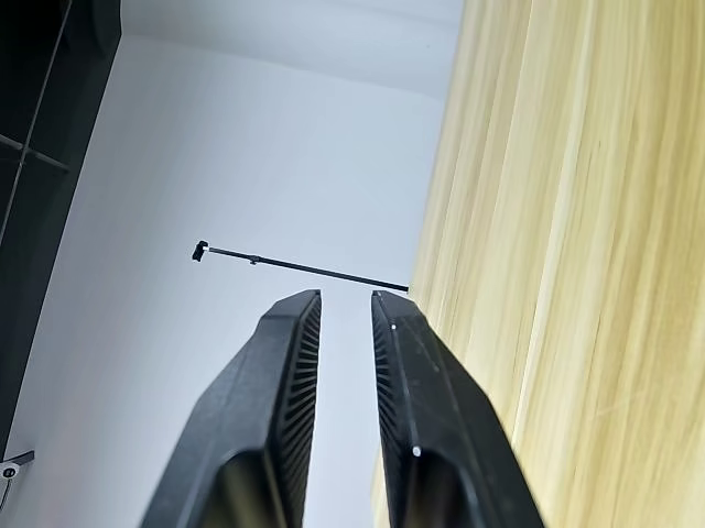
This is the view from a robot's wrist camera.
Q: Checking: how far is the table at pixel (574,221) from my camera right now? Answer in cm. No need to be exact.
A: Depth: 28 centimetres.
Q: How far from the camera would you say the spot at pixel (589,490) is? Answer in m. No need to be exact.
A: Depth: 0.21 metres.
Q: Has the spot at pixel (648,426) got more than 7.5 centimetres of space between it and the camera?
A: yep
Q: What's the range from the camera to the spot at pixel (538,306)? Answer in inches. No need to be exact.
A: The spot at pixel (538,306) sits about 12 inches away.
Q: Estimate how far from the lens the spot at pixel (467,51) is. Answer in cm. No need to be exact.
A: The camera is 76 centimetres from the spot at pixel (467,51).
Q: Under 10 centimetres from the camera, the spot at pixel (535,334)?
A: nope
